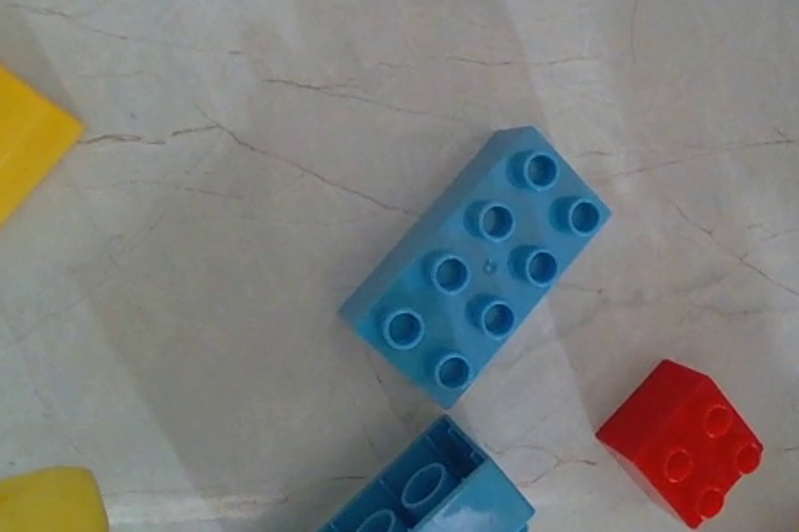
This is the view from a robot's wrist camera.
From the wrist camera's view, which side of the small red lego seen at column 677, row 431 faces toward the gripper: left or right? left
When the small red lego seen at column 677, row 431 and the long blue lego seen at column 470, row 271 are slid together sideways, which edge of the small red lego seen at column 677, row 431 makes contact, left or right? left
